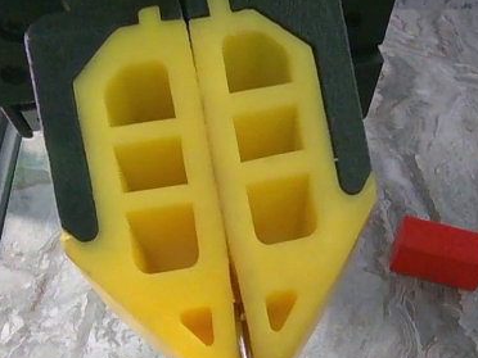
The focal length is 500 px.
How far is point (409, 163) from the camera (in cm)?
43.3
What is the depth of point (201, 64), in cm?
8.2
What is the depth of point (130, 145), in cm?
8.0
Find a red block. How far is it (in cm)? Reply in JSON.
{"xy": [438, 253], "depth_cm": 33.1}
